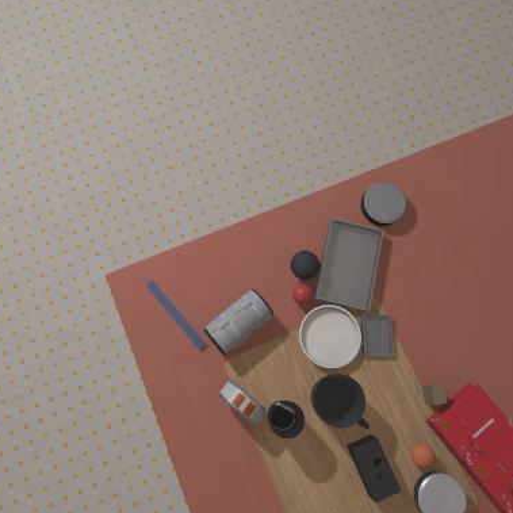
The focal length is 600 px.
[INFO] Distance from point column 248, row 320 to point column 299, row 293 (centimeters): 11.6
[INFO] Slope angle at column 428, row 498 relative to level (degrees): 2
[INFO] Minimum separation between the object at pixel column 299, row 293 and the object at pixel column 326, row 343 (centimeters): 1.4
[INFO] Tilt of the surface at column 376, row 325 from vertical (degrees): 90
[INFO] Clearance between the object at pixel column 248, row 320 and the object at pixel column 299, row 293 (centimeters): 4.9
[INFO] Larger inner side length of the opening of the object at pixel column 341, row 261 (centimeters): 15.6
